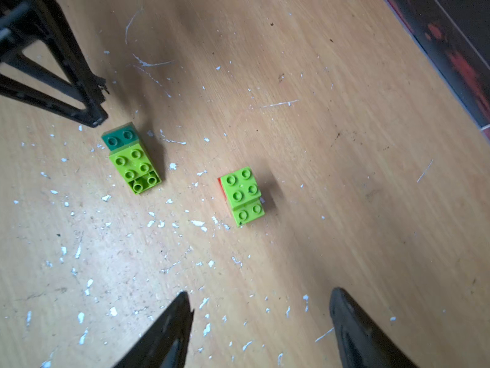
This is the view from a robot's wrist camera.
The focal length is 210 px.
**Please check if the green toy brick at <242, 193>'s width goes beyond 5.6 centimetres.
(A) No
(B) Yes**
A

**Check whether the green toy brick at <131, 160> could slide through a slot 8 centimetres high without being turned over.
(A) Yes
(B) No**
A

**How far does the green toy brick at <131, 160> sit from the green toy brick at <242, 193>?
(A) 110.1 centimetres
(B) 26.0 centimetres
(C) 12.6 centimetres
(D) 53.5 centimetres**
C

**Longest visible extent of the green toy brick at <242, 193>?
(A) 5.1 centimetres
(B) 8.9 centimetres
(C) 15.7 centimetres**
A

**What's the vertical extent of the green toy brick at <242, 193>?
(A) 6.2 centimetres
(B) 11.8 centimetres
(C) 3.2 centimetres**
A

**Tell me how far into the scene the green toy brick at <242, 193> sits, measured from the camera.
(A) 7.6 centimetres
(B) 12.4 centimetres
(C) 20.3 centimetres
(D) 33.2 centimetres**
C

